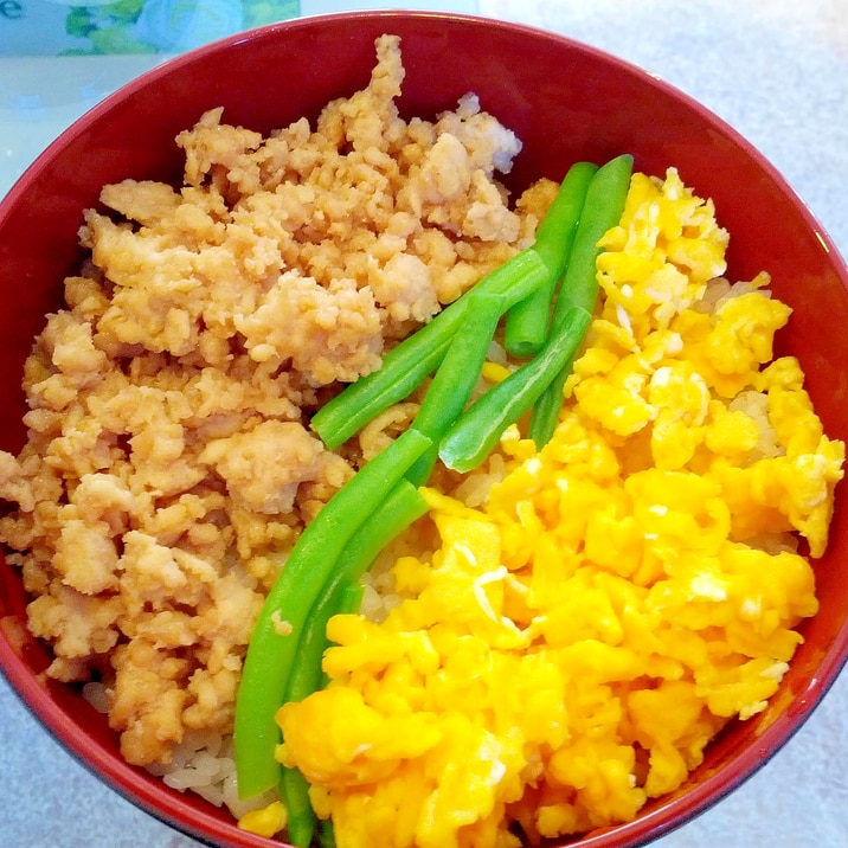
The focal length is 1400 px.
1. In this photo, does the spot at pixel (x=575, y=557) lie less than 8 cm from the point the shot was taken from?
No.
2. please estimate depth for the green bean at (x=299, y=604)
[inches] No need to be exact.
About 8 in.
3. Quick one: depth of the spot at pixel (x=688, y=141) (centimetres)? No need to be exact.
About 22 cm.
